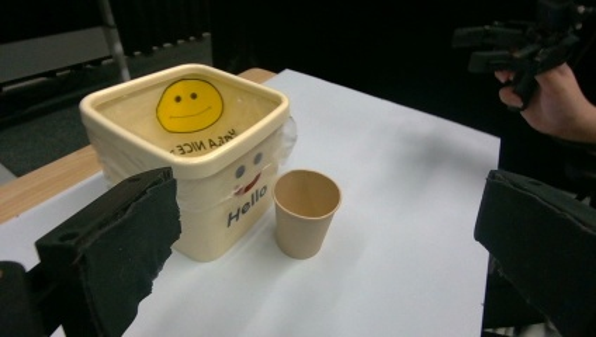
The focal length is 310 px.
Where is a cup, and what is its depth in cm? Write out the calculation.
Location: (307, 193)
Endpoints: (283, 250), (317, 171)
Span in the image = sqrt((317 - 283)^2 + (250 - 171)^2) = 86 px
Actual span: about 9.7 cm
Depth = focal length * actual span / span in the image = 310 * 9.7 / 86 = 35.0 cm
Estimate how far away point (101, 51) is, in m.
1.634
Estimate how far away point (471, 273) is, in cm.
35.6
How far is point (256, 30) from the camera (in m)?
1.134
